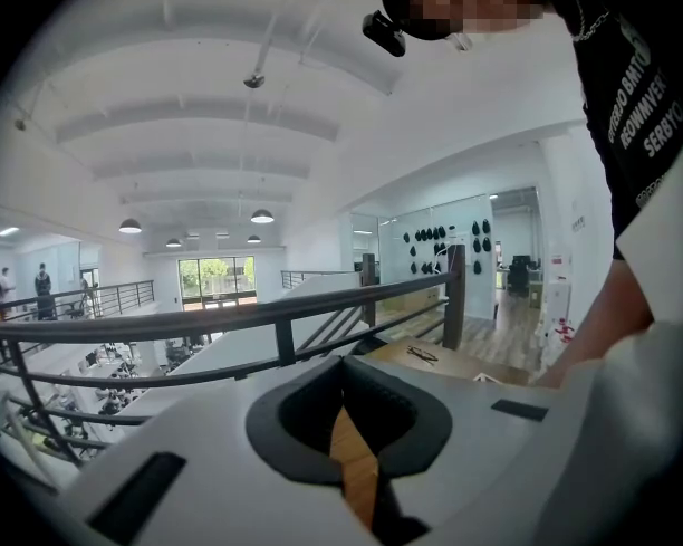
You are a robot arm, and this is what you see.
Give me the depth of point (x=202, y=281).
=> 530 centimeters
I want to know how far point (x=468, y=328) is from the camera.
=> 240 centimeters
Of point (x=265, y=268) and point (x=458, y=267), is the latter farther from the camera? (Y/N)
=> N
Depth to point (x=420, y=247), please.
=> 384 centimeters
the depth at point (x=467, y=305)?
=> 301 centimeters
What's the z-distance of point (x=309, y=258) from the camera?
=> 488 centimeters
